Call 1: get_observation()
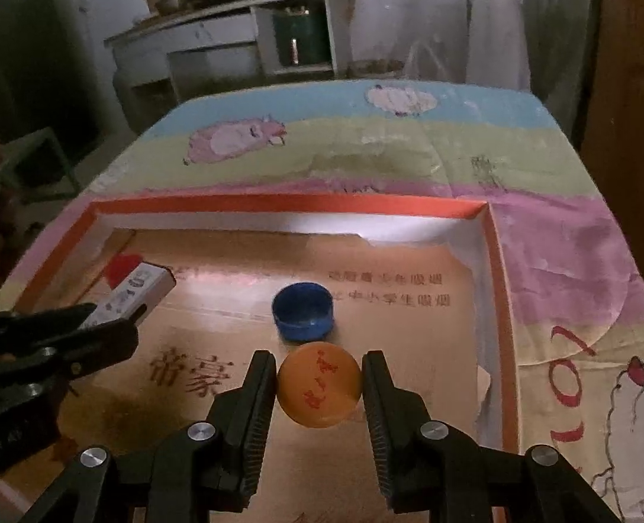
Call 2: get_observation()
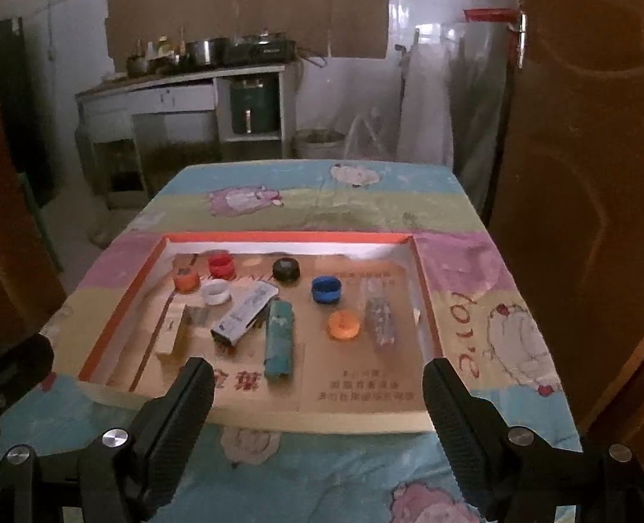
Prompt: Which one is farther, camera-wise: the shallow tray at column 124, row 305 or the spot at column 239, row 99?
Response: the spot at column 239, row 99

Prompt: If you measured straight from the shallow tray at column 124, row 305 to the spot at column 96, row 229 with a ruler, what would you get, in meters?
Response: ~1.189 metres

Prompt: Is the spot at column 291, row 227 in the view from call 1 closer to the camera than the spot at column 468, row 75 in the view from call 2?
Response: yes

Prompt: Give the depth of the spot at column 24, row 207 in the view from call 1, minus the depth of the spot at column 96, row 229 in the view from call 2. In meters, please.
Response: 0.329 metres

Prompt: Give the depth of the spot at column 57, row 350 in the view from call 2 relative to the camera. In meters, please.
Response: ~0.301 metres

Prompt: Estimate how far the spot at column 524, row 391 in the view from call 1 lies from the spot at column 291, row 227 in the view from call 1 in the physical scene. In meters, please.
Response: ~0.168 metres

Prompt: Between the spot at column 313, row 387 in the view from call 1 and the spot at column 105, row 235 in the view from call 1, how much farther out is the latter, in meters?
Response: ~0.159 metres

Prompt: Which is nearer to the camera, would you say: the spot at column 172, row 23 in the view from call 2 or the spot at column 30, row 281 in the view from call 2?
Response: the spot at column 30, row 281 in the view from call 2

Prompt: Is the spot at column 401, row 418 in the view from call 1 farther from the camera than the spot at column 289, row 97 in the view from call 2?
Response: no

